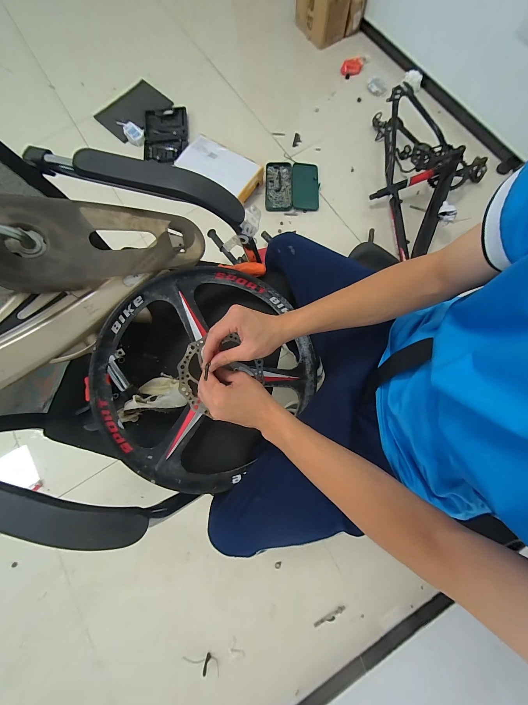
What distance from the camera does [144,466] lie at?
0.413m

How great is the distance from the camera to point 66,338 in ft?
1.336

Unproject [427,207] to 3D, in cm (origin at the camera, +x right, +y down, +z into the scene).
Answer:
(73.4, -64.7, 111.4)

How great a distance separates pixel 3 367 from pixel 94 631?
1.039 meters

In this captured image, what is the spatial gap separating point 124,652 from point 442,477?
1.142 metres

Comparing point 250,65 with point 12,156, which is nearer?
point 12,156

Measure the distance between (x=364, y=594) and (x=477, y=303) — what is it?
99.5 cm

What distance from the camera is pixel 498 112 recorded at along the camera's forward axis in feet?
3.885

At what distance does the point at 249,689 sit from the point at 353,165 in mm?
2030

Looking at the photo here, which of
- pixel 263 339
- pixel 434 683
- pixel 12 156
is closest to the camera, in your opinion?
pixel 263 339

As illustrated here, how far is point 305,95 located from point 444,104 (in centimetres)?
70.3

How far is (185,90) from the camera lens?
4.047 ft

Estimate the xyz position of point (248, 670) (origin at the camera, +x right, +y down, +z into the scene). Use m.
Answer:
(-0.046, 0.979, 0.767)

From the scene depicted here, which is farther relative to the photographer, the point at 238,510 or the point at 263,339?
the point at 238,510

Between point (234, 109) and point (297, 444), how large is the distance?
1569 millimetres

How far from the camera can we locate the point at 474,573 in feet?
0.703

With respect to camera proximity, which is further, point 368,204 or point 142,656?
point 368,204

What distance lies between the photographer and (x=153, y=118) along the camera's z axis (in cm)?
117.7

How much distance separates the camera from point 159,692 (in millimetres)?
763

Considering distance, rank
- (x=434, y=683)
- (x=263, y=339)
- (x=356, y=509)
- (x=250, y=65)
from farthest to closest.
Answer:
1. (x=250, y=65)
2. (x=434, y=683)
3. (x=263, y=339)
4. (x=356, y=509)

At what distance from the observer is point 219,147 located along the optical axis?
1069mm

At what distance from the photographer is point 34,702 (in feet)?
2.544

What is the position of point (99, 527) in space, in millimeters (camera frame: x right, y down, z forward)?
(-195, 207, 295)
